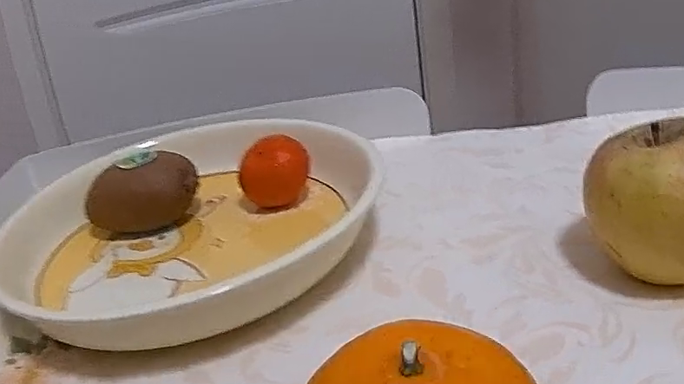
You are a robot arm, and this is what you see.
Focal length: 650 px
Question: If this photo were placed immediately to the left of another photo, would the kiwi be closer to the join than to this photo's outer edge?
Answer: No.

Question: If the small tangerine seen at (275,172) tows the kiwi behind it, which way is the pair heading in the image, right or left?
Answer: Right.

